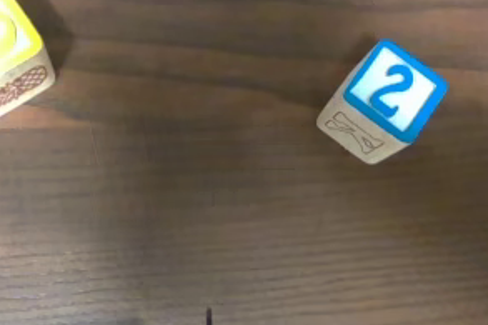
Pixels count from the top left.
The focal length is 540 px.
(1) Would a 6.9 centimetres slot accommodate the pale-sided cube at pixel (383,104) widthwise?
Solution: yes
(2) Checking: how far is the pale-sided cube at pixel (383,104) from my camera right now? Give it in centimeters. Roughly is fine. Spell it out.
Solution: nineteen centimetres
